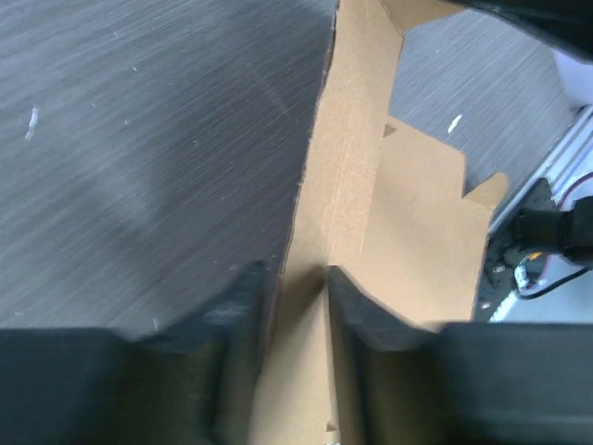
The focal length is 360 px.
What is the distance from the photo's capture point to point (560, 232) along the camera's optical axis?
1.553ft

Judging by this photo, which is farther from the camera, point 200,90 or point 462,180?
point 462,180

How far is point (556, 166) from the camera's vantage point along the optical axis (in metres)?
0.594

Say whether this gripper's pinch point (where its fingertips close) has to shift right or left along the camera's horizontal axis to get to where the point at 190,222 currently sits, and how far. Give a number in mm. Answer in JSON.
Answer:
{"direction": "left", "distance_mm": 88}

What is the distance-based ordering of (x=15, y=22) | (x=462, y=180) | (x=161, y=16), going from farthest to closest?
(x=462, y=180) → (x=161, y=16) → (x=15, y=22)

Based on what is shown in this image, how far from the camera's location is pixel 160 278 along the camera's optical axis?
0.976ft

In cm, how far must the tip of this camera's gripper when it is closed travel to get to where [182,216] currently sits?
18.2

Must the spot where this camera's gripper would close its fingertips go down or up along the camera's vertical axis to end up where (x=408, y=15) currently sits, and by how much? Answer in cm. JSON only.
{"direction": "up", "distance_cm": 11.1}

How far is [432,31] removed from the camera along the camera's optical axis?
0.442 metres

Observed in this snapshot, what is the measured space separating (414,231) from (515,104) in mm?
280

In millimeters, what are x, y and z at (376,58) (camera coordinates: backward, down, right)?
(-162, -74, 36)

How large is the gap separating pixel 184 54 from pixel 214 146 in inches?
3.09

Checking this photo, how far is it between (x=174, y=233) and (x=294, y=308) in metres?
0.188

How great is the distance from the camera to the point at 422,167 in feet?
1.431

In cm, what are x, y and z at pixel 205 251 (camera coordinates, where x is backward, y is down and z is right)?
(-31.5, 2.4, -7.9)

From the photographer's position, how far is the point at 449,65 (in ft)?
1.506

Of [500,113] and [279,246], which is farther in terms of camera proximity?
[500,113]

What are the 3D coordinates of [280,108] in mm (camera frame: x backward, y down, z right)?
(-344, -110, -16)

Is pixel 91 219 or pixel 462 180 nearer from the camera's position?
pixel 91 219

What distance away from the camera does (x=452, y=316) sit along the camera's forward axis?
0.472 m

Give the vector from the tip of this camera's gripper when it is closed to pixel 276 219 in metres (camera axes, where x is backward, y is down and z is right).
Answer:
(-0.198, -0.022, -0.017)

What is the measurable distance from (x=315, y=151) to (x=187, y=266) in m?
0.206

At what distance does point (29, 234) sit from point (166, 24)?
0.628ft

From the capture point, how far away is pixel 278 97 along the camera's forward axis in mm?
343

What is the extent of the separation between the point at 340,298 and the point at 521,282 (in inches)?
21.92

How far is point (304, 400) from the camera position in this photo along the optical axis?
0.158m

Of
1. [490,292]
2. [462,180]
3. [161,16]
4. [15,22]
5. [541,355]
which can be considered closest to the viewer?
[541,355]
